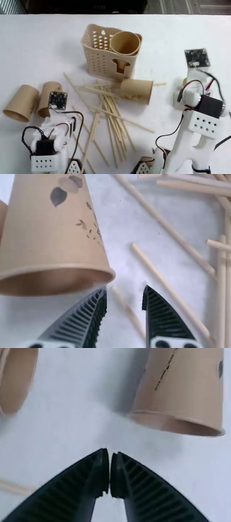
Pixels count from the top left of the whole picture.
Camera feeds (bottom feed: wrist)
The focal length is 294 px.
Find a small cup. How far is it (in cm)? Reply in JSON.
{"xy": [181, 373], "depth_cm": 20.1}
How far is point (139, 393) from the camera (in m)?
0.218
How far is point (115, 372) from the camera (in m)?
0.260
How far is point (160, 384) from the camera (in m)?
0.204
